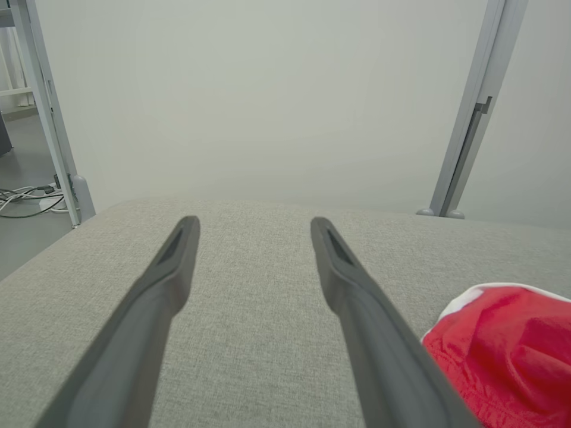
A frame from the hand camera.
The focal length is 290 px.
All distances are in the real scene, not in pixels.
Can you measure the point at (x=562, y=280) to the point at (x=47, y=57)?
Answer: 41.2 inches
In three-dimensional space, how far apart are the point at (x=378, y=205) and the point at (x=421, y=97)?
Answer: 10.3 inches
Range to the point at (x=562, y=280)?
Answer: 12.1 inches
